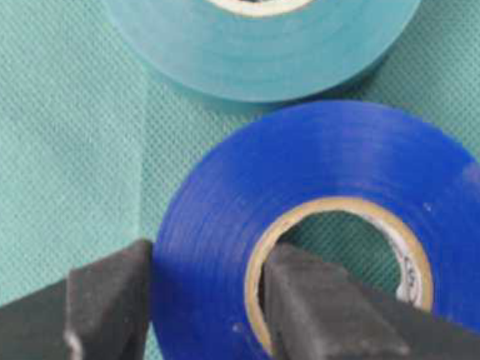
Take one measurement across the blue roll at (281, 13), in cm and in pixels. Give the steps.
True size ≈ 6.2 cm
Endpoints: (108, 13), (414, 13)
Apparent size = 414 - 108 = 306 px
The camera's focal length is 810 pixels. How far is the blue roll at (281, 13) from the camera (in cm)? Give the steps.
Distance = focal length · true size / apparent size = 810 · 6.2 / 306 = 16.4 cm
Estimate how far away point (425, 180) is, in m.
0.145
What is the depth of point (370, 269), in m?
0.174
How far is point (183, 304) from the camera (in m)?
0.148
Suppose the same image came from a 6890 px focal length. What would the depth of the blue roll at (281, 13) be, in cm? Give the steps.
Distance = focal length · true size / apparent size = 6890 · 6.2 / 306 = 139.6 cm
